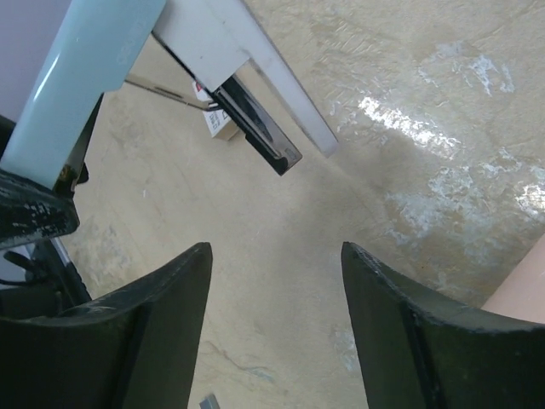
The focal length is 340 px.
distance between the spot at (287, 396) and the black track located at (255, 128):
18 centimetres
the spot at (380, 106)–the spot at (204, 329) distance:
21 centimetres
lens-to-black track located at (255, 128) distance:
13 centimetres
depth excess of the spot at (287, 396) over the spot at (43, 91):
12 centimetres
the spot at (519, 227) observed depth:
15 centimetres
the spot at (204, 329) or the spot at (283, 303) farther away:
the spot at (204, 329)
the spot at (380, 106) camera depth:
19 centimetres
